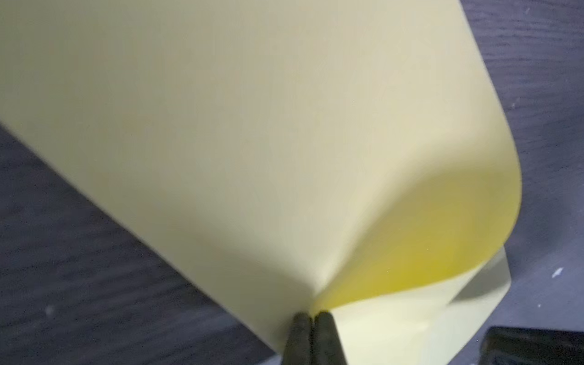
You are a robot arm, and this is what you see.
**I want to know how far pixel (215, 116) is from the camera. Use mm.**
Maybe 67 millimetres.

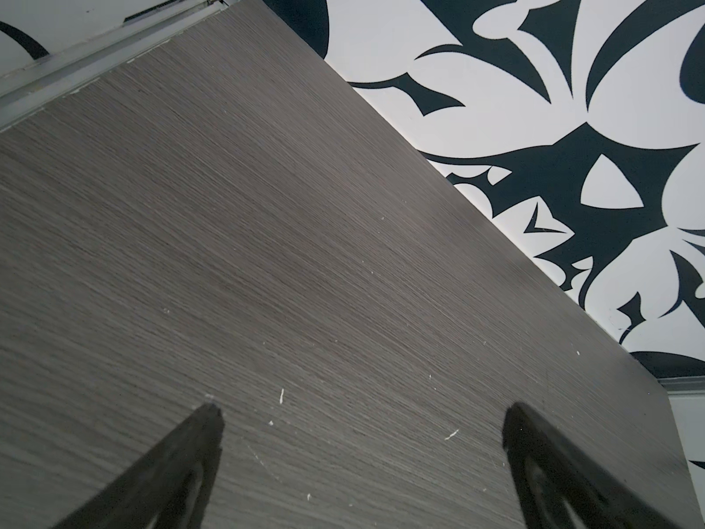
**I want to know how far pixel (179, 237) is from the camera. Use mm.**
Maybe 235 millimetres.

